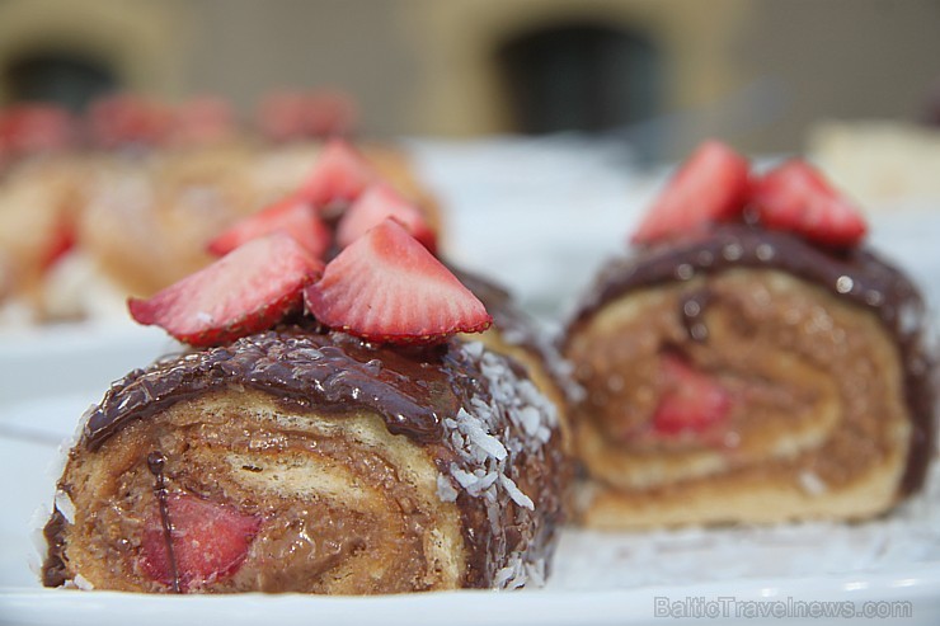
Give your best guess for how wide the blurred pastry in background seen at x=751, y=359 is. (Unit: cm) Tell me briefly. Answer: The blurred pastry in background seen at x=751, y=359: about 7.2cm.
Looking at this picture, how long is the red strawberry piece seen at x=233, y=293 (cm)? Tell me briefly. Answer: Around 2.9cm long.
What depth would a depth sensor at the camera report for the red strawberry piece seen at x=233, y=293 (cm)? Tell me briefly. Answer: About 21.8cm.
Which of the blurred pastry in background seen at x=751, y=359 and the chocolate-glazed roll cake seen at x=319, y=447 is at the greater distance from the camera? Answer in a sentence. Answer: The blurred pastry in background is further.
